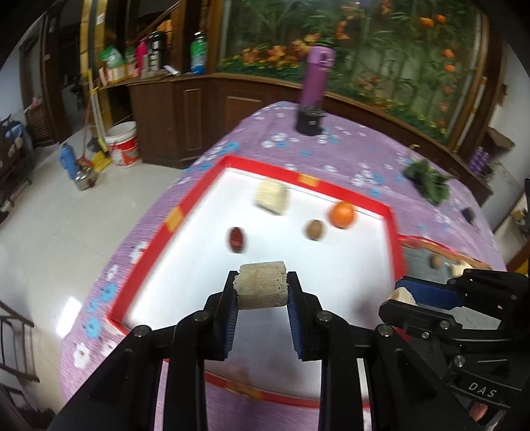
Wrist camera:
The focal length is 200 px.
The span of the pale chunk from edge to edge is 2.7 centimetres.
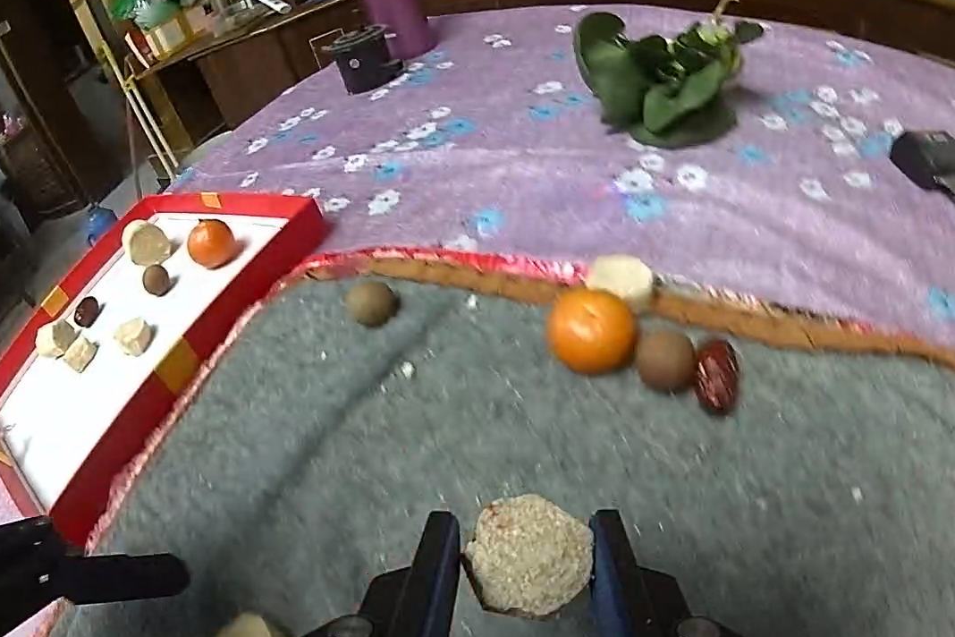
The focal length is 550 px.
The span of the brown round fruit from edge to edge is 2.4 centimetres.
